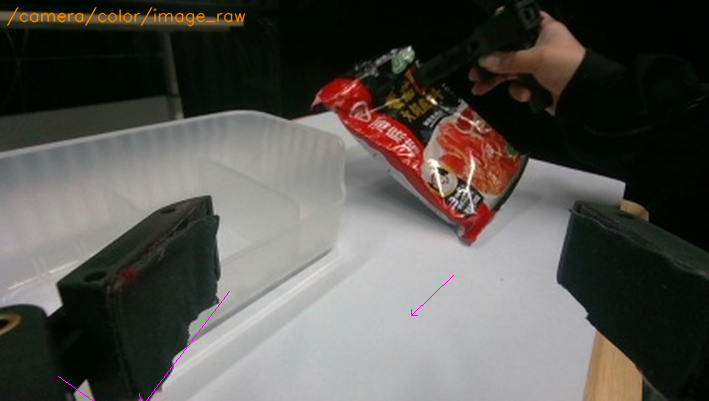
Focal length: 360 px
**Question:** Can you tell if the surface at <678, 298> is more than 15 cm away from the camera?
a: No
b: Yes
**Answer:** a

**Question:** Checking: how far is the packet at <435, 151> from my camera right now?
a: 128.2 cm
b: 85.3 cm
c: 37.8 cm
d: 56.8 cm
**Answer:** c

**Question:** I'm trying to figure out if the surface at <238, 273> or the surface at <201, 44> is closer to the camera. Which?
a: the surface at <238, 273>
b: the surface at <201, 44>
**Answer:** a

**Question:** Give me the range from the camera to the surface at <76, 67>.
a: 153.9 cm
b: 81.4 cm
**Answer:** a

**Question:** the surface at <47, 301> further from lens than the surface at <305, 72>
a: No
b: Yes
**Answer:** a

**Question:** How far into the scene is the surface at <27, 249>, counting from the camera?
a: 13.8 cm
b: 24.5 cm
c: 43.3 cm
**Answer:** b

